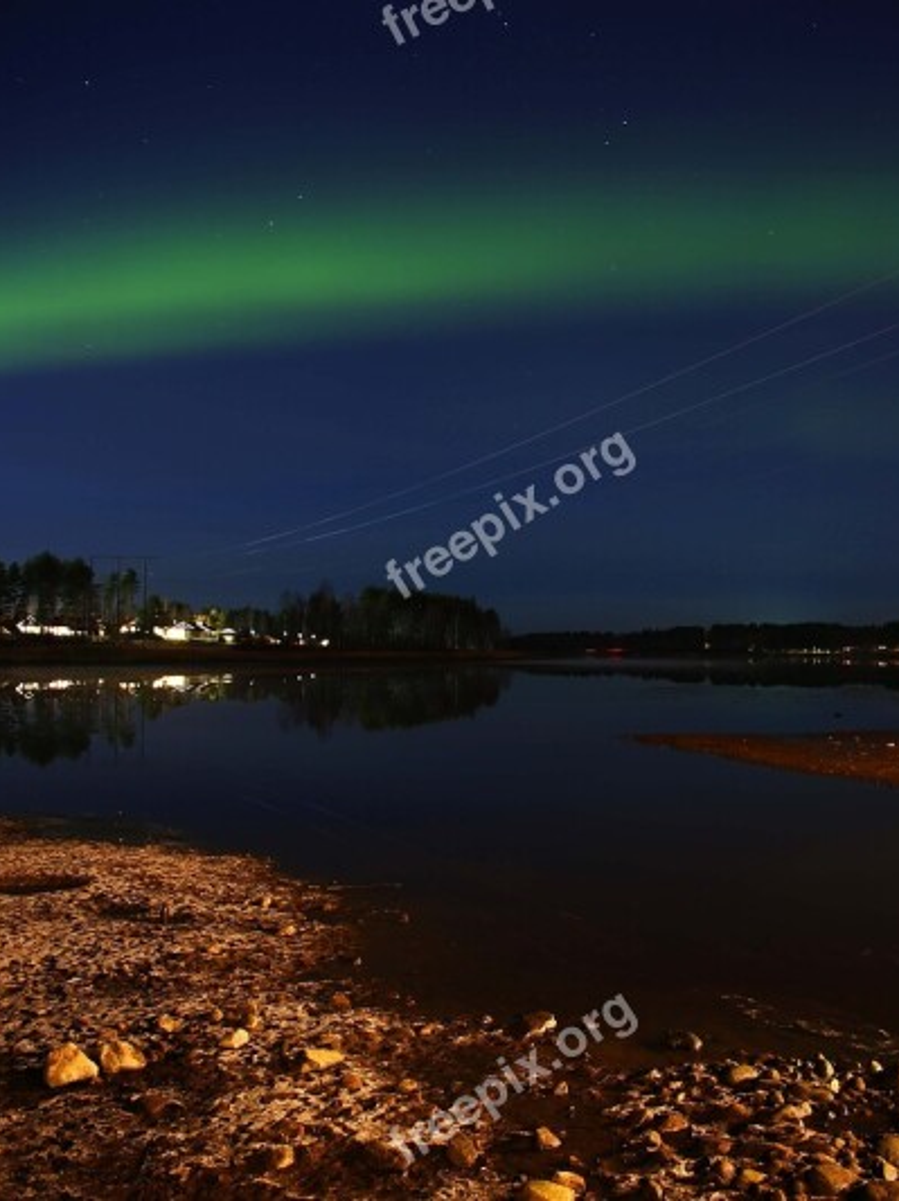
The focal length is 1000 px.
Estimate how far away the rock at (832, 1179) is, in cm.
548.8
